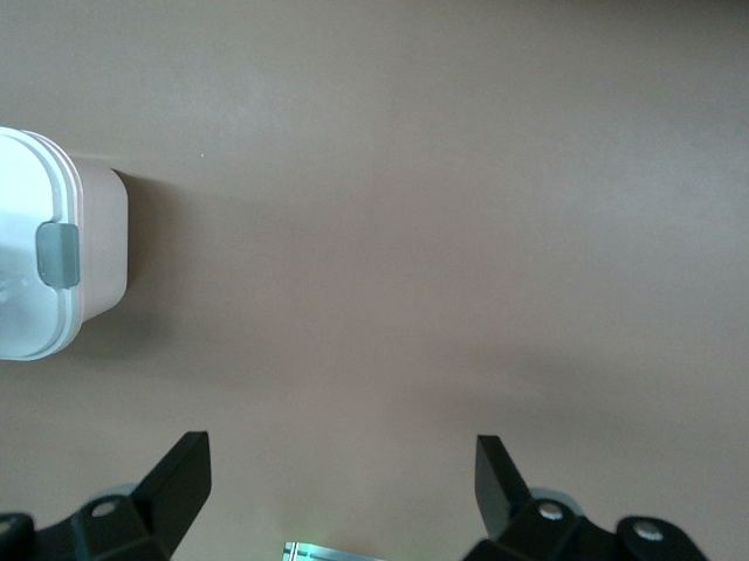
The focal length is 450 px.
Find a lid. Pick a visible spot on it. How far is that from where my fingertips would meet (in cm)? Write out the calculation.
Where the fingertips would meet: pixel (347, 447), depth: about 16.4 cm
Lid: pixel (40, 318), depth: about 45.9 cm
Forward = object depth - fingertip depth = 45.9 - 16.4 = 29.5 cm
Right of the fingertips: about -33.4 cm
Down from the fingertips: about -2.3 cm
Distance = sqrt(forward^2 + right^2 + down^2) = sqrt(29.5^2 + (-33.4)^2 + (-2.3)^2) = 44.6 cm
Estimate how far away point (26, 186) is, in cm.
43.5
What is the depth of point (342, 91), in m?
0.56
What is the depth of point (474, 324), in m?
0.61
